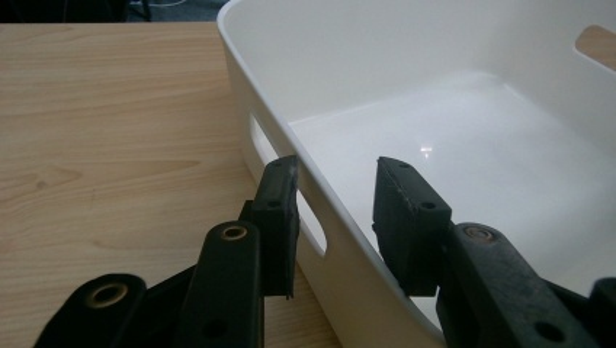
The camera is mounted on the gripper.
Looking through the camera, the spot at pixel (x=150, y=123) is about 23.1 centimetres away.
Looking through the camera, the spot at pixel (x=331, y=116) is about 25.2 centimetres away.
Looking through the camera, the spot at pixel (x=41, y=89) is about 24.6 centimetres away.
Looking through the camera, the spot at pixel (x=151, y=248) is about 17.3 centimetres away.
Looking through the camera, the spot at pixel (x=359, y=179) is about 21.6 centimetres away.
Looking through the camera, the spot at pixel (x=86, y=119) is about 23.0 centimetres away.
